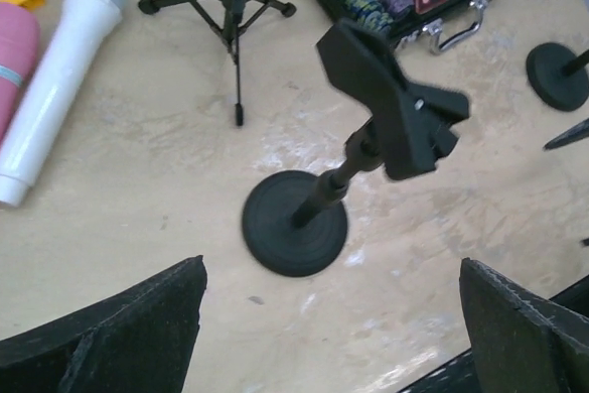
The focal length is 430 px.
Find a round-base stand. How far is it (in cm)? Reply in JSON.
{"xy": [294, 251], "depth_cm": 42.6}
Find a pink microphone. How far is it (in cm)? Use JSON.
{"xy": [3, 37], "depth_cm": 36.3}
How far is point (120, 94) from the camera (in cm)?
42.3
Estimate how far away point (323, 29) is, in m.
0.526
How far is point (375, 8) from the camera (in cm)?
50.6
